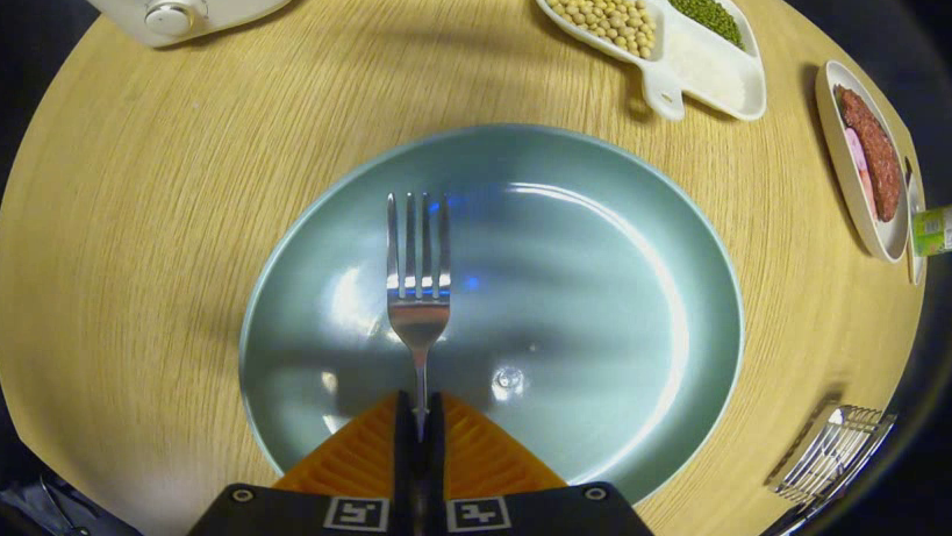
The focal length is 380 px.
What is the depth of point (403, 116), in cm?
17.3
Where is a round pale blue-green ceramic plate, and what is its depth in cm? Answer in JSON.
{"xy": [586, 349], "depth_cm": 15.0}
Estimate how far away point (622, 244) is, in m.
0.15
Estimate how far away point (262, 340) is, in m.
0.13
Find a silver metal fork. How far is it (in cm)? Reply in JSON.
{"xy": [416, 288], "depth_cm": 14.8}
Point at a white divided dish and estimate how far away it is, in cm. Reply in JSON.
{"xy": [695, 64], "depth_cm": 15.8}
